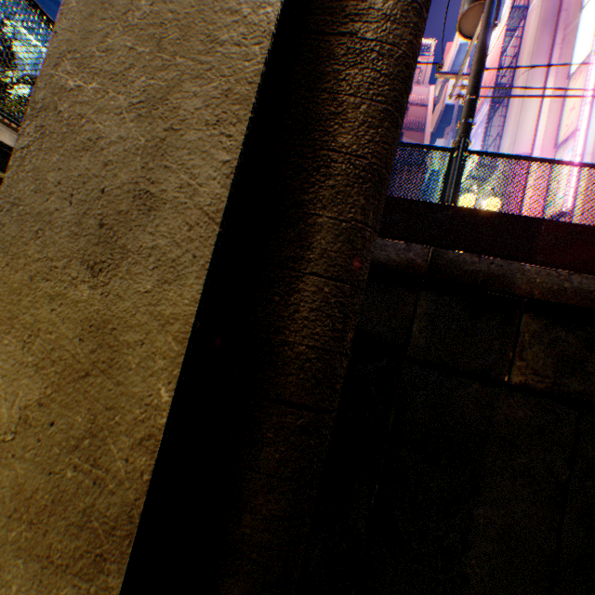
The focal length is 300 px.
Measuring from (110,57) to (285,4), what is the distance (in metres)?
1.11

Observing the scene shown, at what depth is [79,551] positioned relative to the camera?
1475 millimetres

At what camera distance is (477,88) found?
4871 millimetres

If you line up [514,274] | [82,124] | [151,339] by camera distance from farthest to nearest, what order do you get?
[514,274] → [82,124] → [151,339]

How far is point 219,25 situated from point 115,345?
1882 millimetres

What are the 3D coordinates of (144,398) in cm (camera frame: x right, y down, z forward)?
(-78, 51, 151)

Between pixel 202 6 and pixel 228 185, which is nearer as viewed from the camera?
pixel 228 185

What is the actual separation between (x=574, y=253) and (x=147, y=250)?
487cm

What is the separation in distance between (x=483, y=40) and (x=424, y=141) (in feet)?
37.8

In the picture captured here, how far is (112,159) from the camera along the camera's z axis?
172cm

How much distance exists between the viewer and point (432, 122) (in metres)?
23.7

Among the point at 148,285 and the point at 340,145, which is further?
the point at 340,145

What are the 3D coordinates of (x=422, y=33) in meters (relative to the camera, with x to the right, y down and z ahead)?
(0.88, -1.85, 2.09)

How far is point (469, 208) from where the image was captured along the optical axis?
4.09 metres

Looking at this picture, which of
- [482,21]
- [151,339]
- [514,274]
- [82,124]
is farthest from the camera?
[482,21]

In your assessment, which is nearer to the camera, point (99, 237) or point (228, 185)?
point (228, 185)

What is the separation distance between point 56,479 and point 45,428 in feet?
0.88

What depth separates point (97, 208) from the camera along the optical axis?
1702 mm

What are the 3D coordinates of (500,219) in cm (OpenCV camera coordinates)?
(273, -104, 400)

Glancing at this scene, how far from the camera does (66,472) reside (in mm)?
1539

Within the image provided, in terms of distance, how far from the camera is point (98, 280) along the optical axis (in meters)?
1.64

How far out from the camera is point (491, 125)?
1772 cm

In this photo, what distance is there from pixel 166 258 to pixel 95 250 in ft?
1.49
